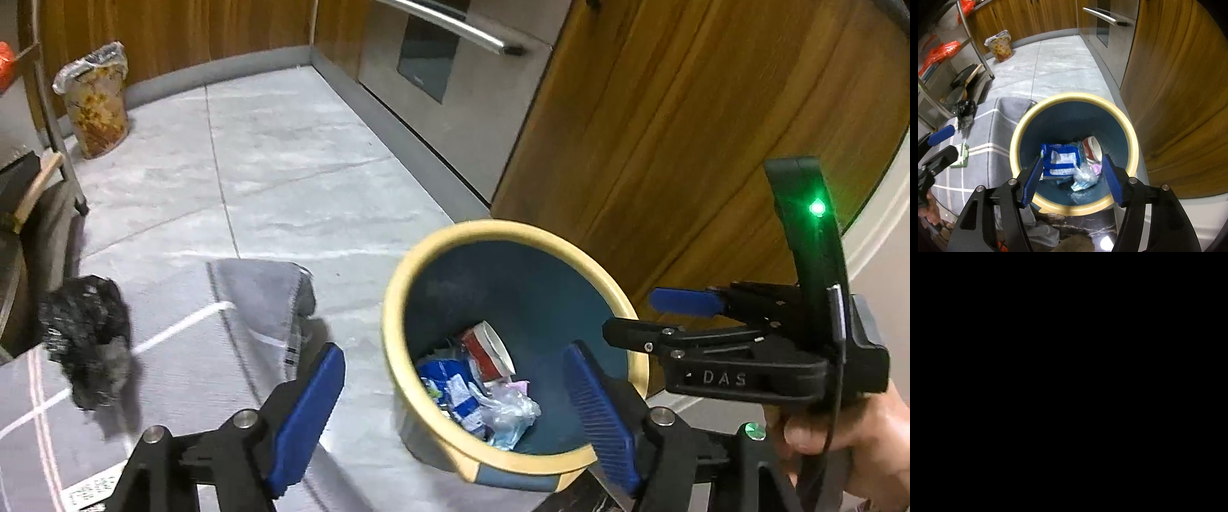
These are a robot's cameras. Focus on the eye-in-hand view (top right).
From where the picture was taken, the yellow-rimmed trash bin seen at (1133,147) is about 20.8 centimetres away.
Of pixel (1157,127) and pixel (1066,159), the one in front from the camera's view is pixel (1157,127).
The distance between the lens and the red-and-white cup seen at (1093,148) is 39.8 centimetres.
The photo places pixel (981,157) at a depth of 25.1 centimetres.
